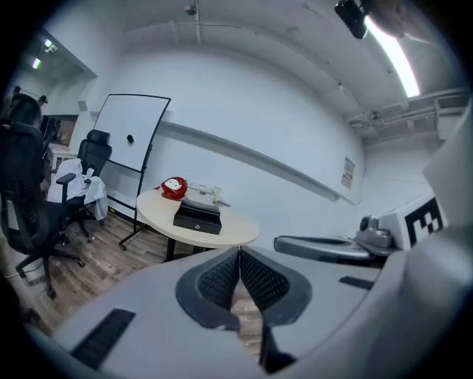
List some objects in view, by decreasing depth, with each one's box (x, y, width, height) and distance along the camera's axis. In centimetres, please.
red bag: [161, 177, 27, 24], 83.5 cm
black box: [173, 198, 49, 37], 56.8 cm

